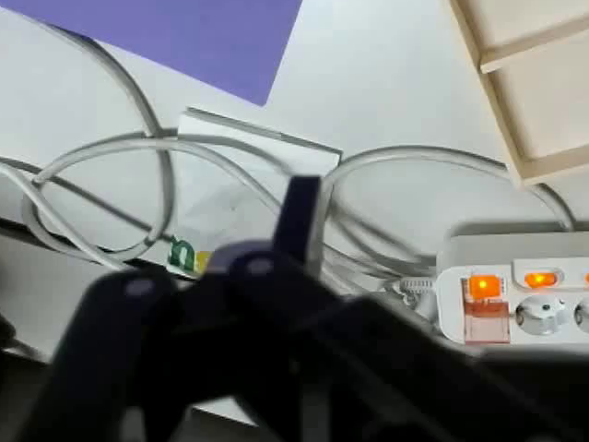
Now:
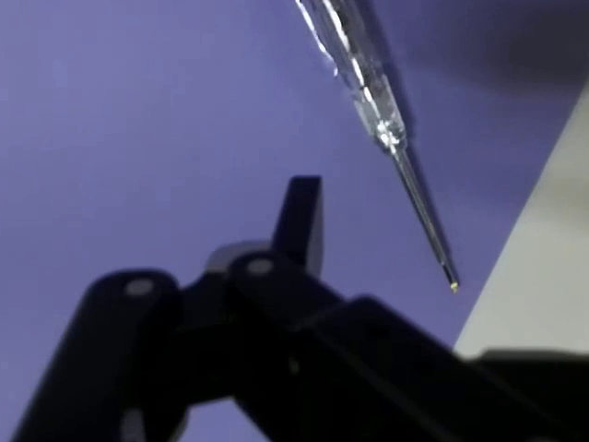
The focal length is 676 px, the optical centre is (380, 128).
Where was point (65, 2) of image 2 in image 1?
out of view
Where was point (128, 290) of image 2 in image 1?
on the gripper
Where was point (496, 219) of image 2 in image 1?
out of view
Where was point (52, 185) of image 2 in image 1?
out of view
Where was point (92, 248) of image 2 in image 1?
out of view
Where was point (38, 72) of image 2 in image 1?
out of view
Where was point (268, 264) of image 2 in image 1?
on the gripper
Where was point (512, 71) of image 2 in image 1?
out of view
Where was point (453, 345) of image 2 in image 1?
out of view
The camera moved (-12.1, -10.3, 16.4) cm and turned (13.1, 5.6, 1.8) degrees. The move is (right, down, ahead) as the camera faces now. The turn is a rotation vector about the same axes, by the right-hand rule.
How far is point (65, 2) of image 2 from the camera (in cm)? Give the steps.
Same point in image 1: out of view, so can't triangulate
Depth by eye ≈ 25.3 cm
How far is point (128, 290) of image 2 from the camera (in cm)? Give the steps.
Same point in image 1: it moves with the camera, so can't triangulate
Depth by eye ≈ 10.5 cm
